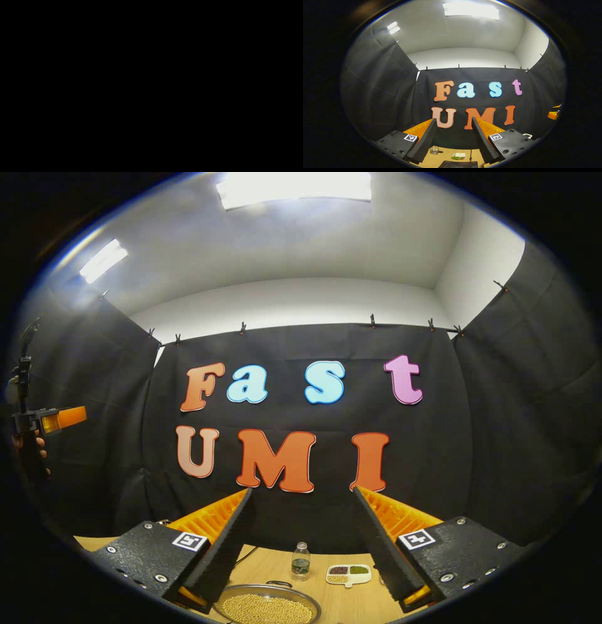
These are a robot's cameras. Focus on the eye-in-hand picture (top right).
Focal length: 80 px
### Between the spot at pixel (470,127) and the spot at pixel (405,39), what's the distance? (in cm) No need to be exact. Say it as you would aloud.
two hundred eighty-four centimetres

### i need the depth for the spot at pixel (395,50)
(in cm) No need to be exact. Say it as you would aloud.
fifty-seven centimetres

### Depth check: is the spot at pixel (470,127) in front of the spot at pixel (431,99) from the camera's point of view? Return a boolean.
true

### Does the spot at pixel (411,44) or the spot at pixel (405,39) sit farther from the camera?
the spot at pixel (411,44)

